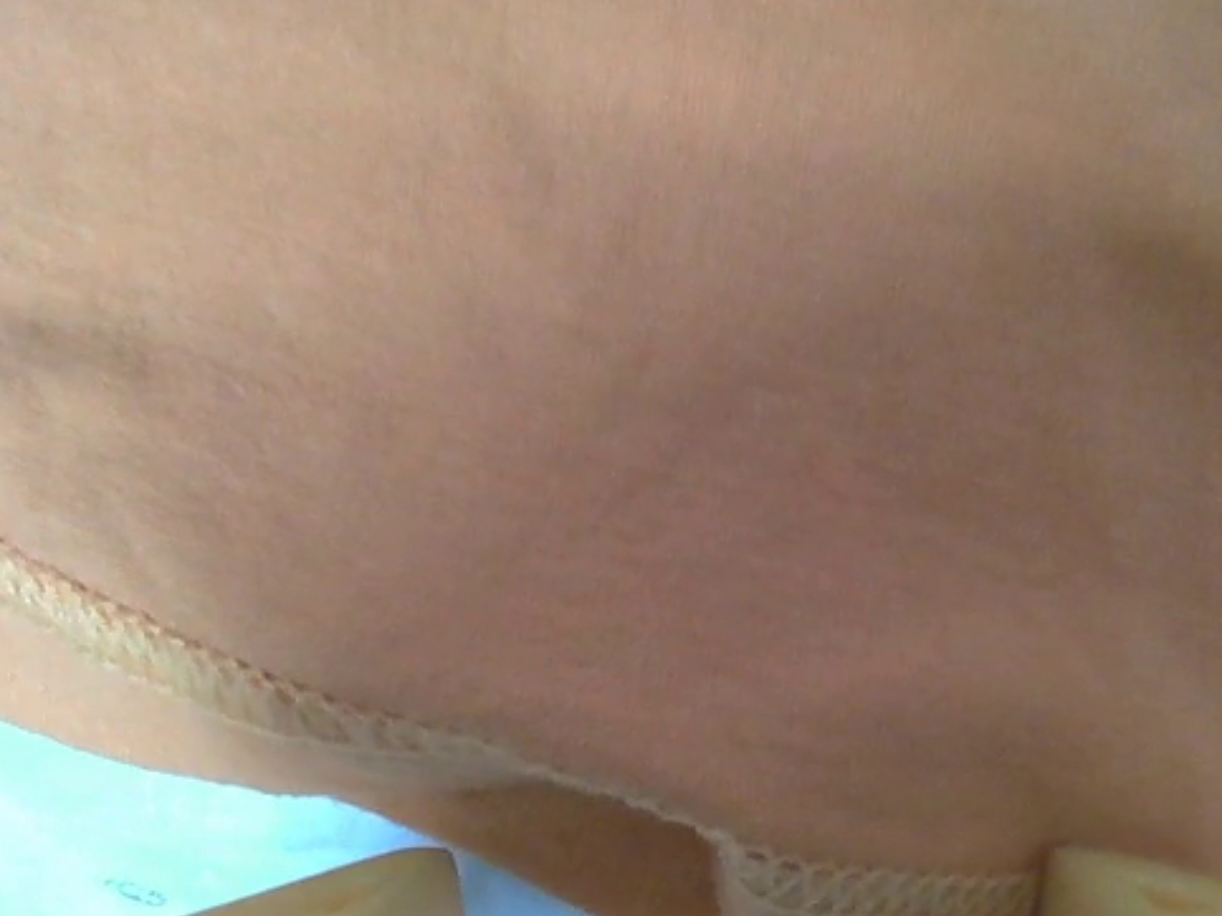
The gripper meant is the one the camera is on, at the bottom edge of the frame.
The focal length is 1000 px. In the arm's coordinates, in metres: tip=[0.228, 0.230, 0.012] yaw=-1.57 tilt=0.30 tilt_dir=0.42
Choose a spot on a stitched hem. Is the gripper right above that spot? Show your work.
Stitched hem: pixel (874, 886)
Spot straight below the gripper: (753, 898)
Offset right in the picture: about 0.011 m
Offset up in the picture: about 0.003 m
Picture right, in the arm's axes = (cos(yaw), sin(yaw)) = (cos(-1.57), sin(-1.57)) = (0.001, -1.000)
Picture up, in the arm's axes = (-sin(yaw), cos(yaw)) = (1.000, 0.001)
Move = offset right * picture right + offset up * picture up = 0.011 * (0.001, -1.000) + 0.003 * (1.000, 0.001) = (0.003, -0.011) m
Target = tip + move = (0.228, 0.230) + (0.003, -0.011) = (0.231, 0.219) m
Length of the move = sqrt(0.003^2 + (-0.011)^2) = 0.011 m
Lined up (within 0.02 m)? 0.011 < 0.02, so yes
